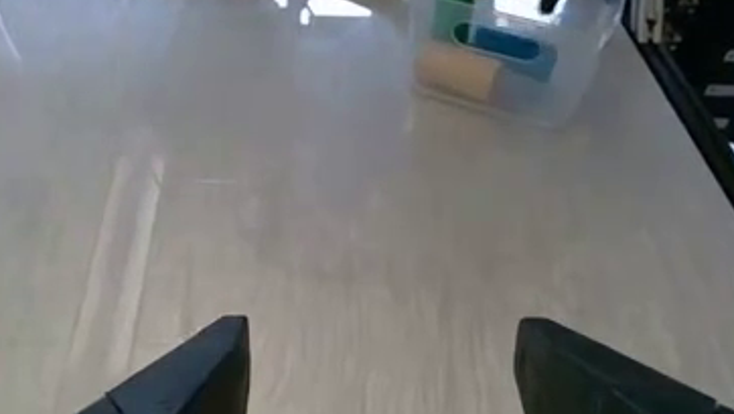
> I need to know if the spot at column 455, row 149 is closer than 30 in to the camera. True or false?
true
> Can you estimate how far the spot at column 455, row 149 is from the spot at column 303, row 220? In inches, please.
roughly 5.0 in
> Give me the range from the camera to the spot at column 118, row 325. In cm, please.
roughly 33.5 cm
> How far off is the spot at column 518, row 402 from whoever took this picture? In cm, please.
roughly 32.8 cm
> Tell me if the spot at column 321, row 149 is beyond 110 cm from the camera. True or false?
false
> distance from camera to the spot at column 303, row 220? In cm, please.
roughly 40.4 cm
